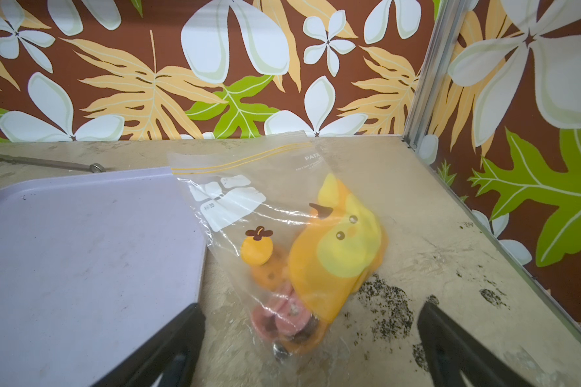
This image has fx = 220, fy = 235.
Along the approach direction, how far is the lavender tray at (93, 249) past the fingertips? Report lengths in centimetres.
Looks like 11.8 centimetres.

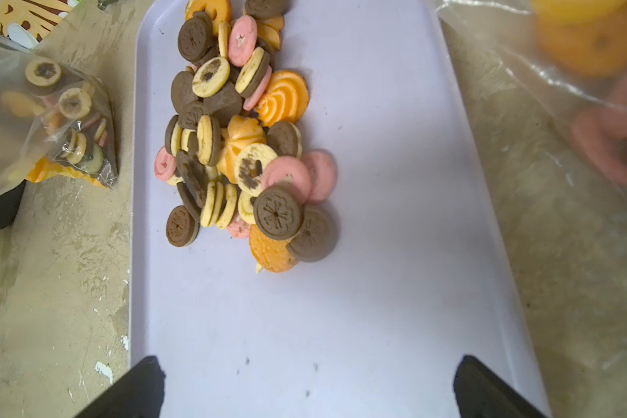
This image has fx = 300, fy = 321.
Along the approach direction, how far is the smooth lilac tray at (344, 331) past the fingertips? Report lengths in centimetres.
Looks like 5.2 centimetres.

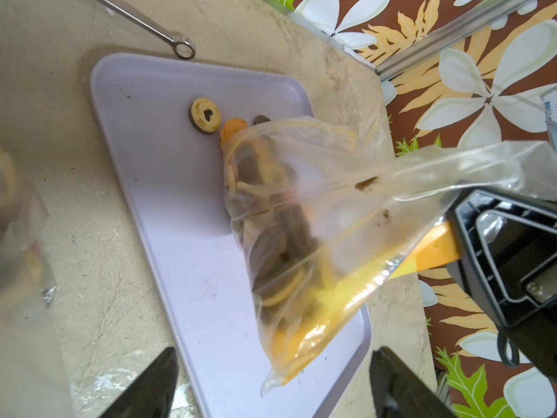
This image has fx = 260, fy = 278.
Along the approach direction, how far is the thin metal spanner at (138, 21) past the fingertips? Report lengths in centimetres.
Looks like 20.0 centimetres.

